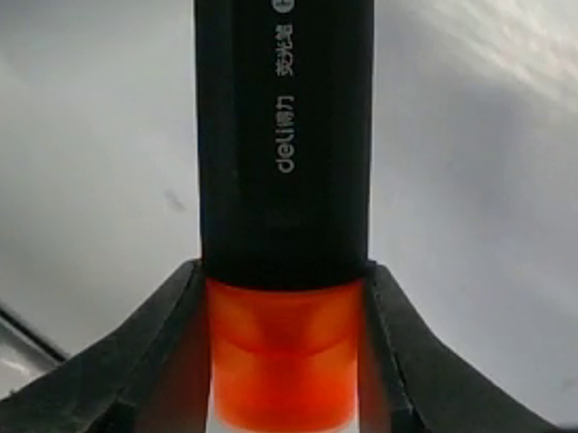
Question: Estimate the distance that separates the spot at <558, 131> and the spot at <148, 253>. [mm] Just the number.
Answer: 167

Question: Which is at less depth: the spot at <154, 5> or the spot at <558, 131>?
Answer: spot at <558, 131>

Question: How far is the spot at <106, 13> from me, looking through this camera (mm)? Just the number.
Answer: 339

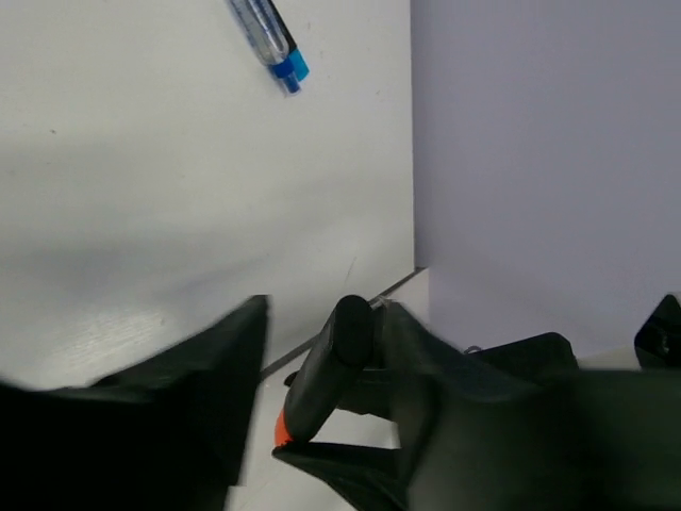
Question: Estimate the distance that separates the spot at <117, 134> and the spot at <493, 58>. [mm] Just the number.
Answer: 617

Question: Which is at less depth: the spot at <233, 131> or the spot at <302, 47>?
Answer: spot at <233, 131>

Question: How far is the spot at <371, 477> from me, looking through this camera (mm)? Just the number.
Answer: 170

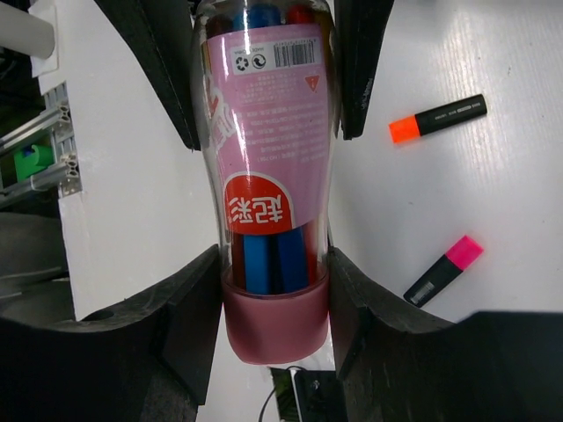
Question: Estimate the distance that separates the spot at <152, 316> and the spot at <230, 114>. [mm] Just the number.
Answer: 56

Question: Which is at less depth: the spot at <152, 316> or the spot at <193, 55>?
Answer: spot at <152, 316>

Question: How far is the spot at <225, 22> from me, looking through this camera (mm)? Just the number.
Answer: 91

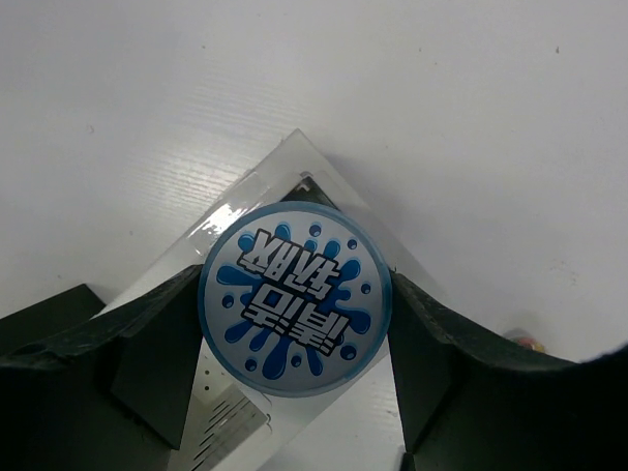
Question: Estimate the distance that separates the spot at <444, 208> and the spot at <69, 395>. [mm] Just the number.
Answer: 295

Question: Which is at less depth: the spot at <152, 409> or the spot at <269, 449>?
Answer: spot at <152, 409>

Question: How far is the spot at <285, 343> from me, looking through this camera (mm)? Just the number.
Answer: 133

